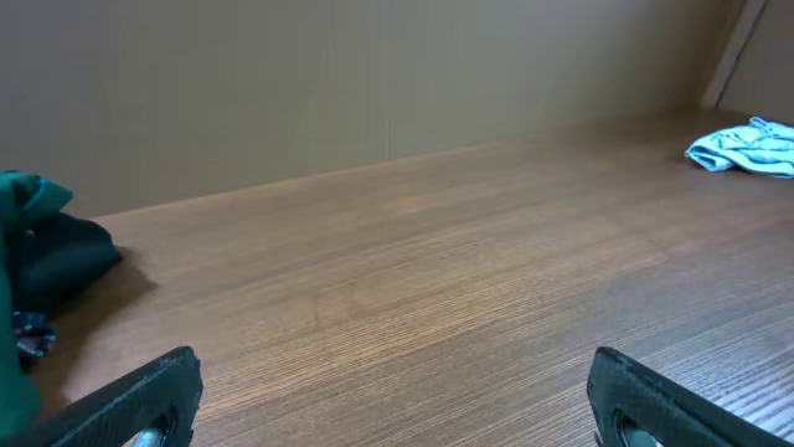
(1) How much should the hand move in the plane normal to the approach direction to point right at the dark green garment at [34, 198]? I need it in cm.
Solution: Move the gripper 31.9 centimeters to the left and 6.0 centimeters down.
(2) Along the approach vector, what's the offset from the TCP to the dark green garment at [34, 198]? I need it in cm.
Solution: Looks like 25.2 centimeters.
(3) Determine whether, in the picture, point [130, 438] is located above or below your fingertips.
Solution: In the picture, point [130, 438] is below the fingertips.
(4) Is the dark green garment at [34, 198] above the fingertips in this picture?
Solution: Yes.
